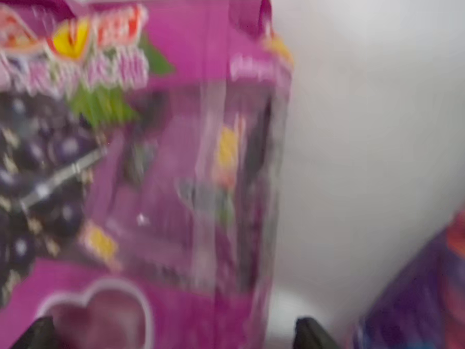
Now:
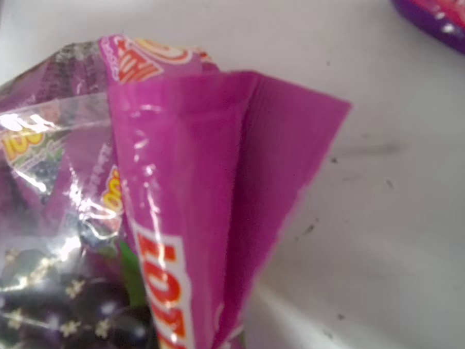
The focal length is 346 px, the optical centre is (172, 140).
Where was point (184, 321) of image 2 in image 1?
moved
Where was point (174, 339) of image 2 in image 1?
moved
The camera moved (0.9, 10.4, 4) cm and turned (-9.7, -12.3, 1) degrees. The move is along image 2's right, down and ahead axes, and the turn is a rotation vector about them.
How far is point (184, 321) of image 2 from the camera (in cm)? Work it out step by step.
Match in image 1: it moved, so can't triangulate
Estimated depth ≈ 6.7 cm
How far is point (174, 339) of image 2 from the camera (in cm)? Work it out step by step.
Match in image 1: it moved, so can't triangulate
Estimated depth ≈ 6.7 cm
